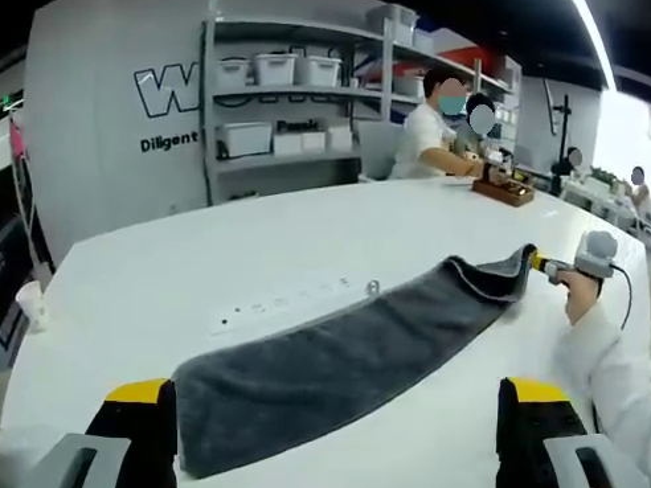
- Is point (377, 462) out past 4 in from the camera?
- Yep
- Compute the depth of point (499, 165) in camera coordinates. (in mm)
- About 1105 mm
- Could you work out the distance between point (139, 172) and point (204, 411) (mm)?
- About 2456 mm
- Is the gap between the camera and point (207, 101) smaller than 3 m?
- Yep
